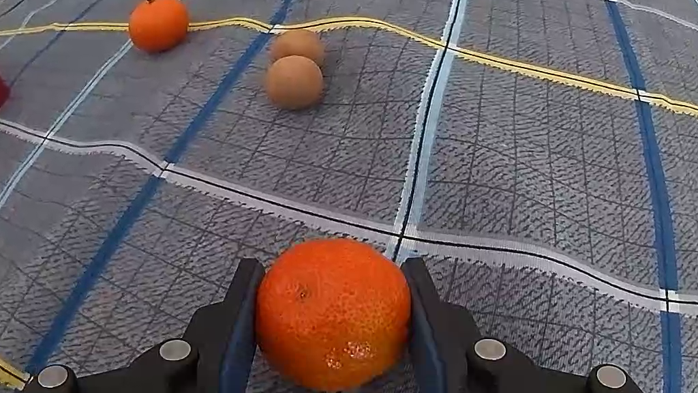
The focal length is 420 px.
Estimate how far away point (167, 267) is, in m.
0.143
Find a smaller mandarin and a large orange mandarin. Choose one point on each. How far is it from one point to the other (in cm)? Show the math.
Smaller mandarin: at (157, 22), depth: about 22.6 cm
Large orange mandarin: at (333, 316), depth: about 9.0 cm
Offset in the image plane: about 15.6 cm
Depth offset = 22.6 - 9.0 = 13.6 cm
Distance = sqrt(offset in the image plane^2 + depth offset^2) = sqrt(15.6^2 + 13.6^2) = 20.7 cm
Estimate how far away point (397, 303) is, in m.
0.096
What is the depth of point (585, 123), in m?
0.162
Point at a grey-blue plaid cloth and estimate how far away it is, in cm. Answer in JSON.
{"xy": [566, 122], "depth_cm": 16.4}
